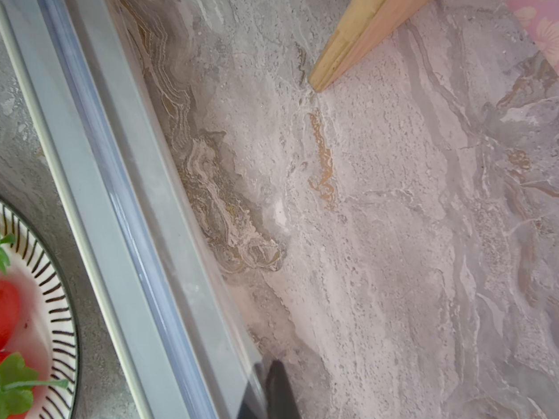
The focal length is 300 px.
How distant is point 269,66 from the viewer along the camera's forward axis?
0.745 feet

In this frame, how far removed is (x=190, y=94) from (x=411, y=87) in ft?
0.589

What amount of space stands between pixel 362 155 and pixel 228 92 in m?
0.112

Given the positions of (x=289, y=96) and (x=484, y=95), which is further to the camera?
(x=484, y=95)

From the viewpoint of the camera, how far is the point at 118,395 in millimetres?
181

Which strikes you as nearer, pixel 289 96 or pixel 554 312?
pixel 289 96

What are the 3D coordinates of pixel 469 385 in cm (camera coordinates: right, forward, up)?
(14.6, 23.8, -12.6)

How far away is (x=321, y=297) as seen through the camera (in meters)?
0.218

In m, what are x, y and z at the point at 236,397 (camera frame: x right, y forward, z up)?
(-0.020, 0.136, -0.080)

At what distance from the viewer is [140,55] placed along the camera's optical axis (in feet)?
0.675

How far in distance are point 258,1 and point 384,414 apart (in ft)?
0.996

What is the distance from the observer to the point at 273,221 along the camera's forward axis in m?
0.216

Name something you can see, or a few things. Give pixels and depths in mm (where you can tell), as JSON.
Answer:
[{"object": "plate", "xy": [41, 244], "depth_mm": 145}, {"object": "plastic wrap", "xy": [202, 271]}]

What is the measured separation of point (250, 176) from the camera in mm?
215

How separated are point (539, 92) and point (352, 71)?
0.602 feet

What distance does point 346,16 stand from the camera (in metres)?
0.166

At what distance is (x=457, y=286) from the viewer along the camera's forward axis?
0.803 ft

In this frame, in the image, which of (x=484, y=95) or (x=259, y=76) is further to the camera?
(x=484, y=95)
